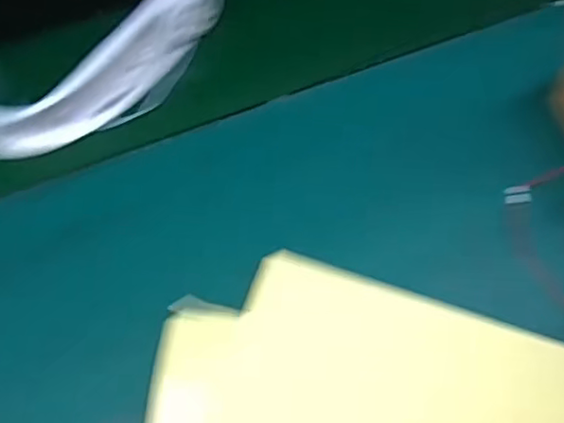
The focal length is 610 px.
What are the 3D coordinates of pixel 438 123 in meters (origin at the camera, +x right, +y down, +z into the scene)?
(0.119, -0.067, 0.450)

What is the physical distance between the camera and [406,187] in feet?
1.50

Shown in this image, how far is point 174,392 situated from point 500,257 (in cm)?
23.4

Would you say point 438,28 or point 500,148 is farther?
point 438,28

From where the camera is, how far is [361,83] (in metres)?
0.48

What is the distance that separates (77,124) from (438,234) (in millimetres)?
284

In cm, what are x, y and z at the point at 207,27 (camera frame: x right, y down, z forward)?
(-5.8, -14.4, 48.1)

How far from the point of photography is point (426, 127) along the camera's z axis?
45.5 cm

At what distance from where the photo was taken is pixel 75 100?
1.533ft

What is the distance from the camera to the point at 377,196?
1.528ft

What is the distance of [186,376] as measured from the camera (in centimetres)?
38.3

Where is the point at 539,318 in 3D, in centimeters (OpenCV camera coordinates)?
(17.1, 7.1, 38.8)

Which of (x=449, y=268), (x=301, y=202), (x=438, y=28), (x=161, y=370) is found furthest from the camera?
(x=438, y=28)

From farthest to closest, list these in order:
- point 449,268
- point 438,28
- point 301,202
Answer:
1. point 438,28
2. point 301,202
3. point 449,268

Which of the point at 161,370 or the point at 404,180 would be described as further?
the point at 404,180

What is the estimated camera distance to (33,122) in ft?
1.53

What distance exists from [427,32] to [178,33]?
0.797 feet

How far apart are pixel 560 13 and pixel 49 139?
0.39m

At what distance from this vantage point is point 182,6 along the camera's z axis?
1.516 ft

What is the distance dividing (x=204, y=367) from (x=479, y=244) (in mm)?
206

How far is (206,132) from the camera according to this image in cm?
47.4

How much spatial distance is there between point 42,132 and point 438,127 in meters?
0.30
